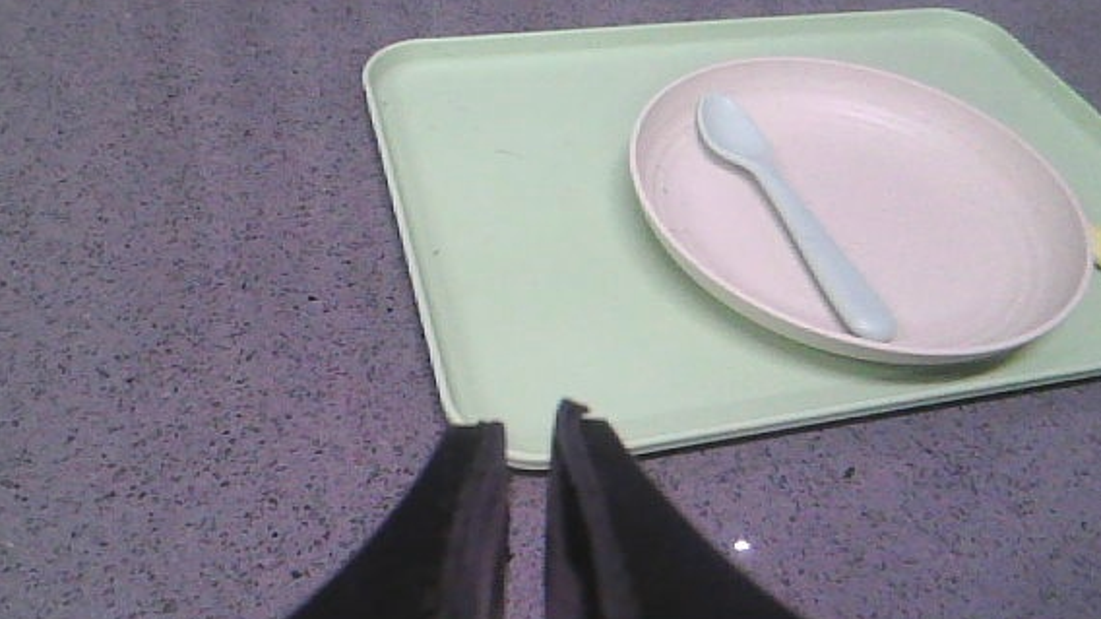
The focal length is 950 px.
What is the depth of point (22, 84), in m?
0.46
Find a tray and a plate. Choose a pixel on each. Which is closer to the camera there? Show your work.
Tray: at (553, 299), depth ~ 39.1 cm
Plate: at (958, 222), depth ~ 43.9 cm
Depths: 39.1 < 43.9
Answer: tray
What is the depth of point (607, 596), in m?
0.08
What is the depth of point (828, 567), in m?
0.32
